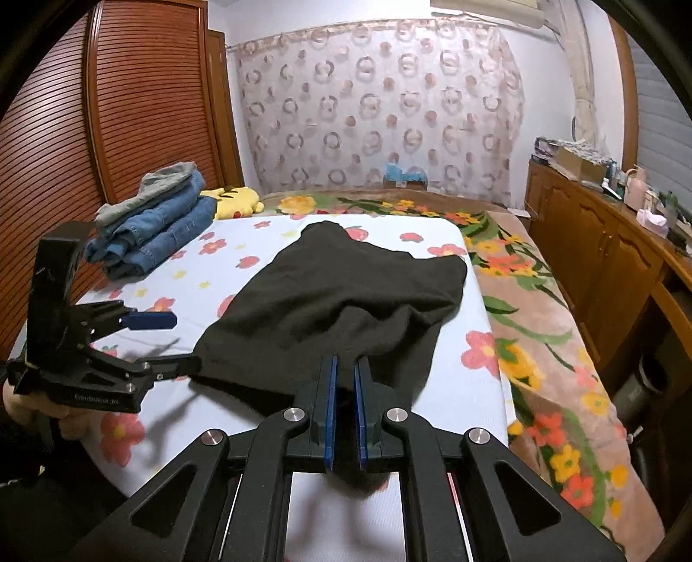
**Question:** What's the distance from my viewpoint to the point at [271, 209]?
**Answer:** 128 cm

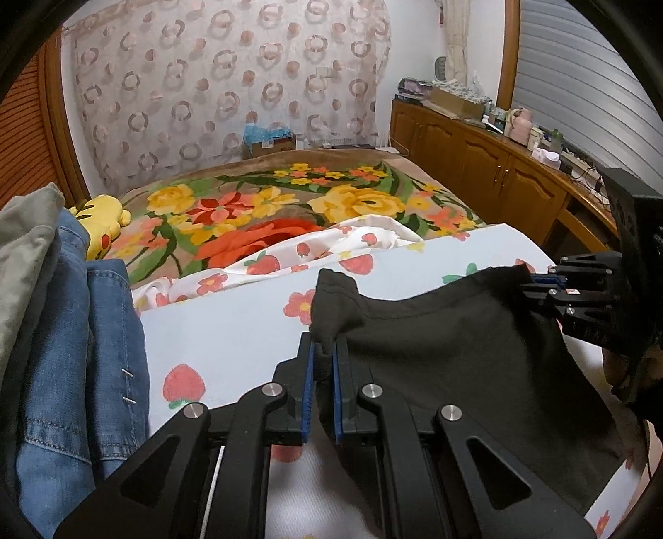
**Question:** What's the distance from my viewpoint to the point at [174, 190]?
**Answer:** 85 cm

